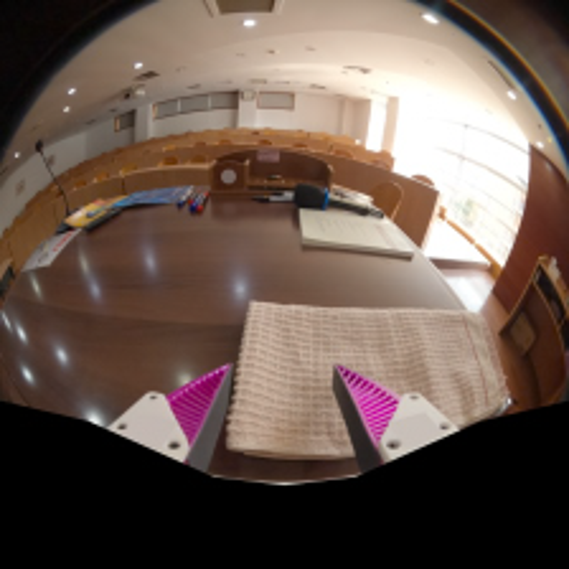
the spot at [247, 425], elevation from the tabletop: 1.1 inches
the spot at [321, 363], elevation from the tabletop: 0.6 inches
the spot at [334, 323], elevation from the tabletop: 0.6 inches
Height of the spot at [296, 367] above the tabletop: 0.7 inches
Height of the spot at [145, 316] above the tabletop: 0.0 inches
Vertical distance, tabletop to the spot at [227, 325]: 0.0 inches
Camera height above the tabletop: 8.2 inches
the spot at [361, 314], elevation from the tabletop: 0.7 inches
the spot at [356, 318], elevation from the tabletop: 0.7 inches
